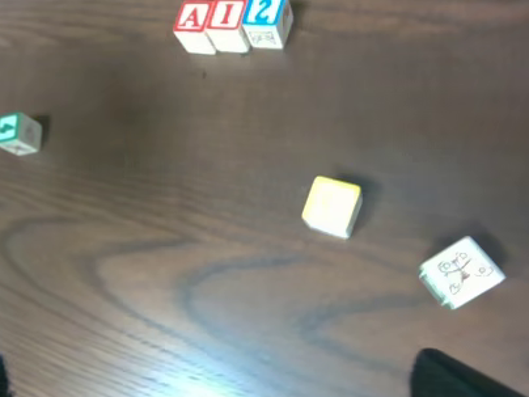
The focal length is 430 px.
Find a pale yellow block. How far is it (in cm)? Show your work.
Pixel: (333, 202)
Edges: (323, 232), (340, 181)
Size in the image = sqrt((340 - 323)^2 + (232 - 181)^2) = 54 px
Real size: about 3.4 cm
Depth = focal length * real size / size in the image = 430 * 3.4 / 54 = 27.1 cm
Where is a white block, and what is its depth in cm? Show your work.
Pixel: (458, 274)
Edges: (432, 291), (487, 256)
Size in the image = sqrt((487 - 432)^2 + (291 - 256)^2) = 65 px
Real size: about 3.4 cm
Depth = focal length * real size / size in the image = 430 * 3.4 / 65 = 22.5 cm
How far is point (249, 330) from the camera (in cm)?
30.3
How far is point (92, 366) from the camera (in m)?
0.346
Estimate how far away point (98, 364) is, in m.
0.344
